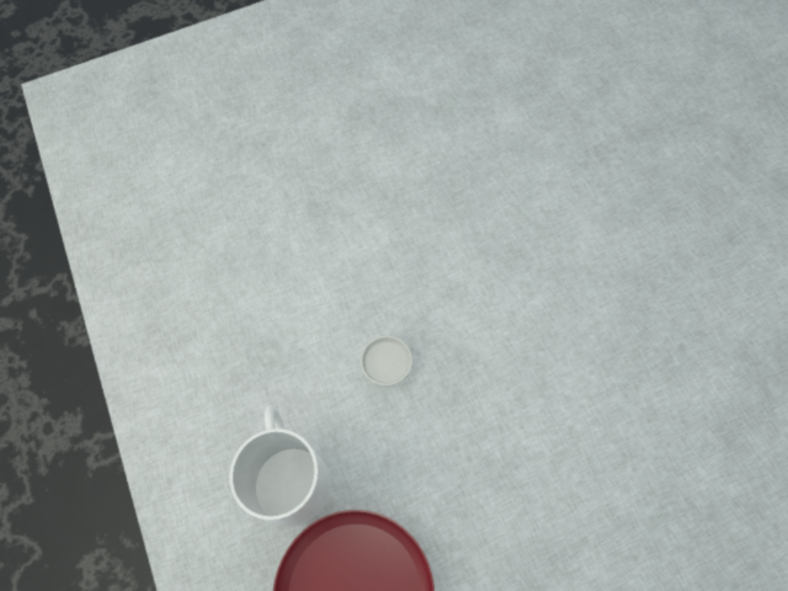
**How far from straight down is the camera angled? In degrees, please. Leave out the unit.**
23

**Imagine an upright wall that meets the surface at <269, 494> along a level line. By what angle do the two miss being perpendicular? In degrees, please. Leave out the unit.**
0

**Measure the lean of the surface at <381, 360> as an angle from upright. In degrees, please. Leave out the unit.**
90

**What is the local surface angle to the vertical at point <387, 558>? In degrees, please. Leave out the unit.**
90

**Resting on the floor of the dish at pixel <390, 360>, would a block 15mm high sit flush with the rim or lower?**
no

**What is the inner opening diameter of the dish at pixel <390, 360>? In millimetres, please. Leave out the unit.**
59

